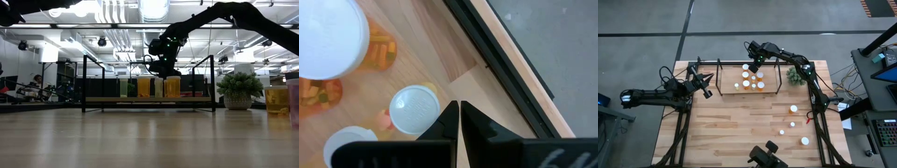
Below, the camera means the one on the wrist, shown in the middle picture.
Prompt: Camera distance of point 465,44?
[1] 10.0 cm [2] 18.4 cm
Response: 2

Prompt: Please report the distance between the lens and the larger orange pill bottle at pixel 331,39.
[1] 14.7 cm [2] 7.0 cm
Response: 2

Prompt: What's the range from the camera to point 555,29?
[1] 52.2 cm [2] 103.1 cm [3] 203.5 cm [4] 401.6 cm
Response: 2

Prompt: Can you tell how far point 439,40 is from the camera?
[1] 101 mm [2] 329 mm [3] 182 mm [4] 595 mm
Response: 3

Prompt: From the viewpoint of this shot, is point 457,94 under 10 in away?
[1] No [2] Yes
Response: 2

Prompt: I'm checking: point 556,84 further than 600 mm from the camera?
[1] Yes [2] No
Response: 1

